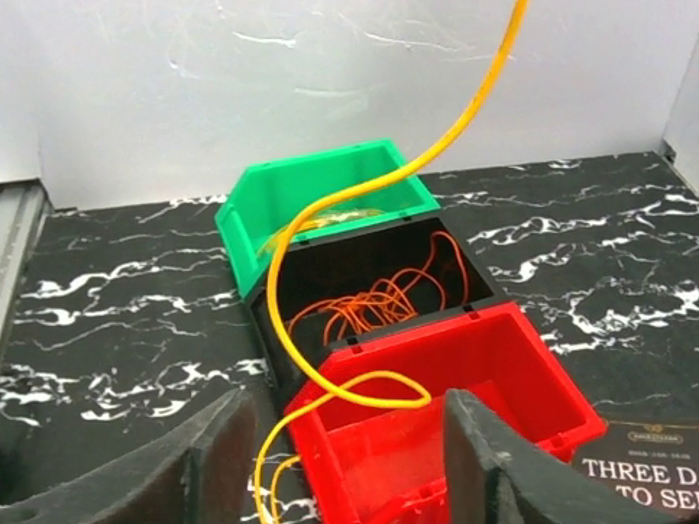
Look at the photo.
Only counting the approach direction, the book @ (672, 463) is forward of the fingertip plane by 12.8 cm.
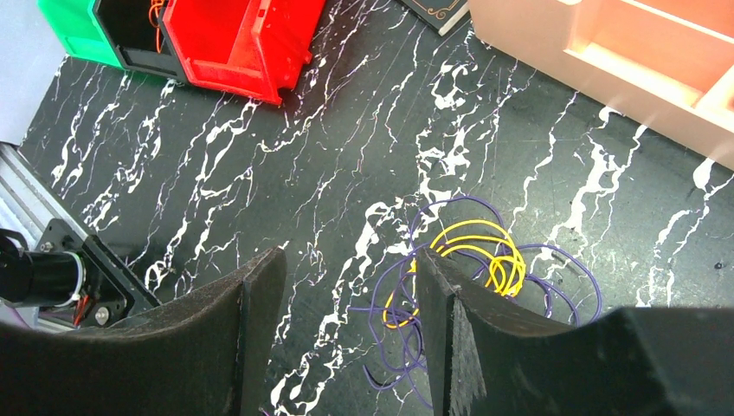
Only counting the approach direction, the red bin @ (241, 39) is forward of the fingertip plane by 32.8 cm.
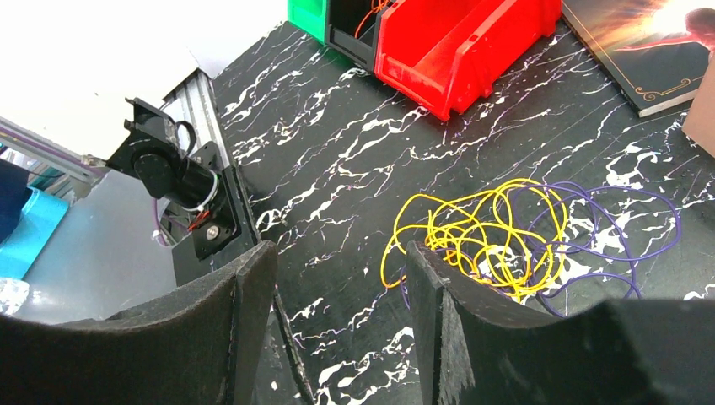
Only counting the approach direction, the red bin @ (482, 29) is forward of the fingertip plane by 23.6 cm.
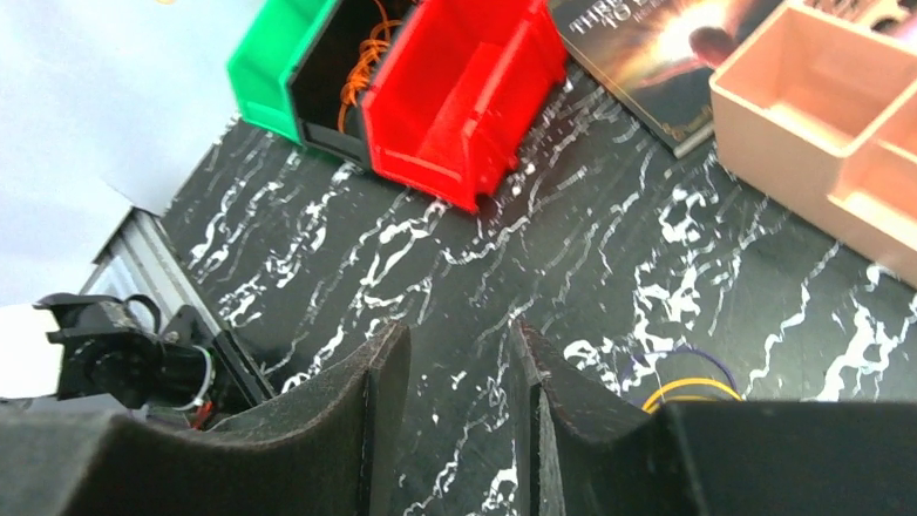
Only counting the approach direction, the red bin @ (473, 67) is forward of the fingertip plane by 38.8 cm.
